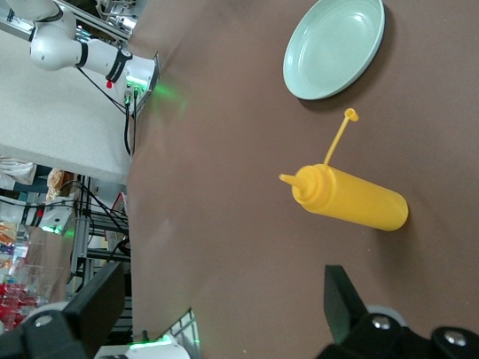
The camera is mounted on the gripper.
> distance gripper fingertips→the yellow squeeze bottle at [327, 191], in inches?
7
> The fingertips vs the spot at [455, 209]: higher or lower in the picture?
lower
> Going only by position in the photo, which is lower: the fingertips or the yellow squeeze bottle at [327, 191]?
the fingertips
